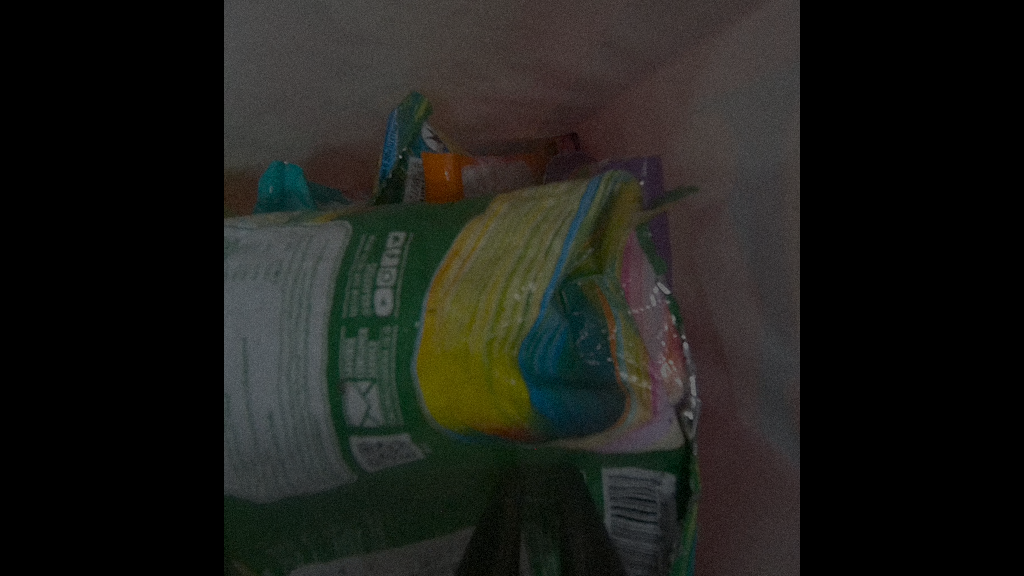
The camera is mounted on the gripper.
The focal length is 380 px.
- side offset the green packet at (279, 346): 5.4 cm to the left.
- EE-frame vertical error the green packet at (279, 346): 3.8 cm up.
